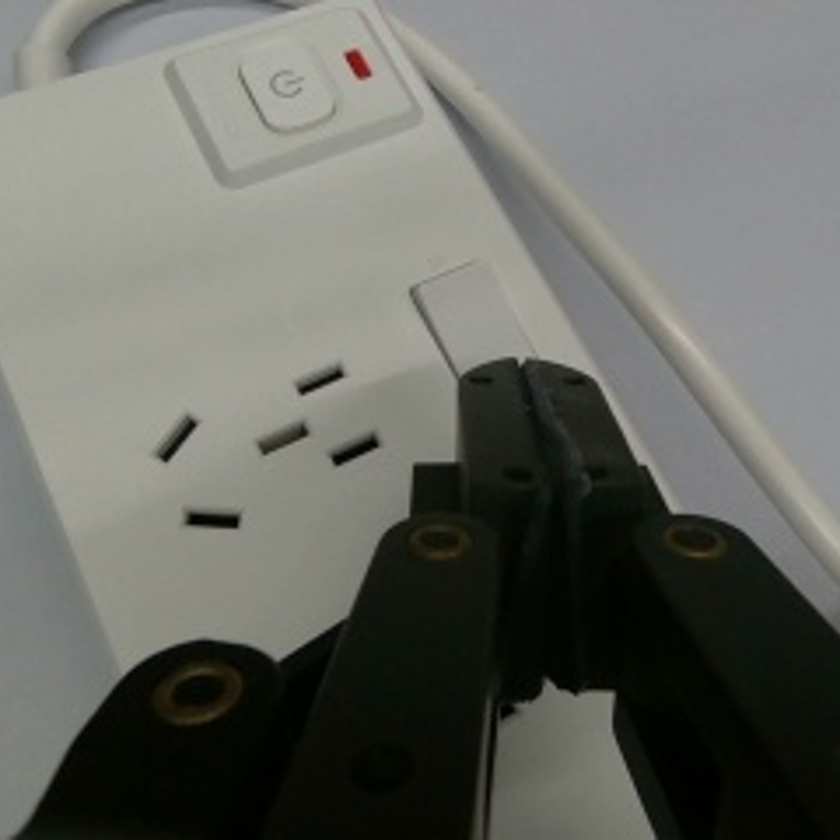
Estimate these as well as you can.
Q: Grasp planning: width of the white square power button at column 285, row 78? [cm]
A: About 1.3 centimetres
